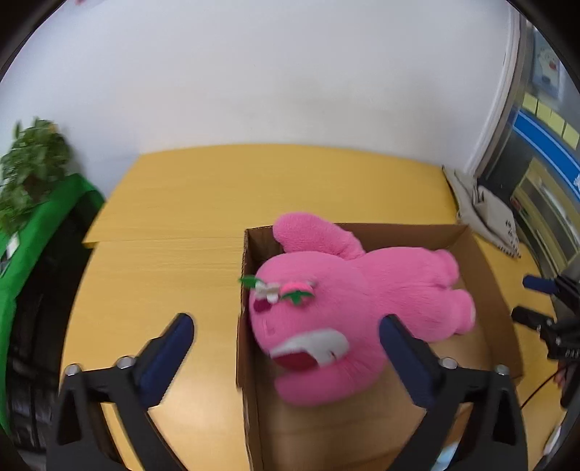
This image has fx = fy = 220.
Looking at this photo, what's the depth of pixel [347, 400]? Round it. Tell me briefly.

23 cm or so.

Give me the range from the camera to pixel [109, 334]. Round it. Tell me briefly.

Looks like 25 cm.

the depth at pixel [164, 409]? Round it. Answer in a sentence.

Pixel [164, 409] sits about 20 cm away.

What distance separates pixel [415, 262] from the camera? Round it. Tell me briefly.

24 cm from the camera.

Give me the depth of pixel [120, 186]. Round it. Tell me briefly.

48 cm.

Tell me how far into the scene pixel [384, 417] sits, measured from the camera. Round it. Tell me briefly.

21 cm or so.

